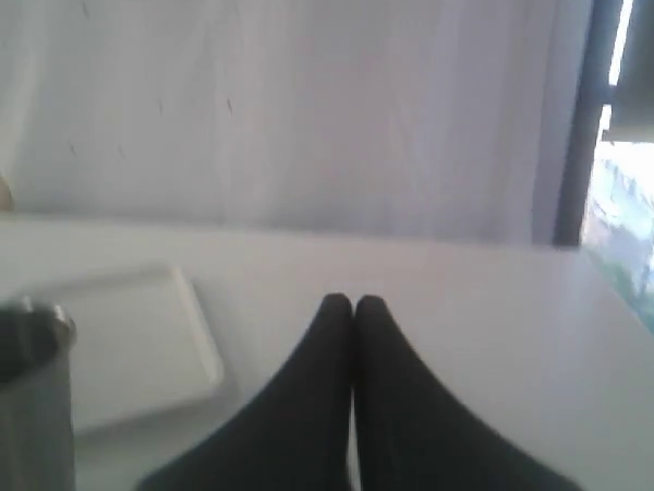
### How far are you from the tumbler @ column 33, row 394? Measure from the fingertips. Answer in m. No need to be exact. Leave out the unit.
0.24

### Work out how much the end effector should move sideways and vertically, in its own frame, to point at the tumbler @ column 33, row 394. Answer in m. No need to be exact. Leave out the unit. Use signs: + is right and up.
-0.16, -0.12

